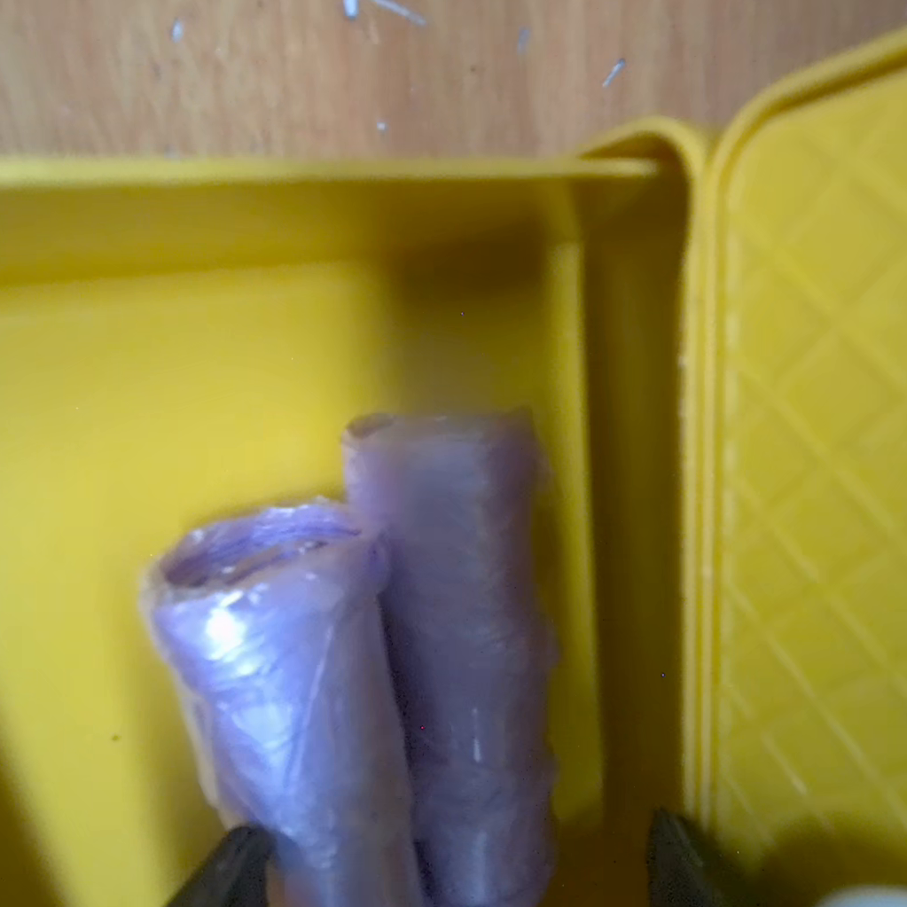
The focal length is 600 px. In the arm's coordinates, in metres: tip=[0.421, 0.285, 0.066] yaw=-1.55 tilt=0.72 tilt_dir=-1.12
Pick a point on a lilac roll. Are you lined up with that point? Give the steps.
Lilac roll: pixel (259, 602)
Going straight down, the gripper lands at: (408, 816)
Gap right in the picture ≈ -0.023 m
Gap up in the picture ≈ 0.039 m
Picture right, in the arm's axes = (cos(yaw), sin(yaw)) = (cos(-1.55), sin(-1.55)) = (0.021, -1.000)
Picture up, in the arm's axes = (-sin(yaw), cos(yaw)) = (1.000, 0.021)
Move = gap right · picture right + gap up · picture up = -0.023 · (0.021, -1.000) + 0.039 · (1.000, 0.021) = (0.039, 0.024) m
Target = tip + move = (0.421, 0.285) + (0.039, 0.024) = (0.460, 0.309) m
Distance to move = √(0.039² + 0.024²) = 0.046 m
Lined up (within 0.02 m)? 0.046 ≥ 0.02, so no
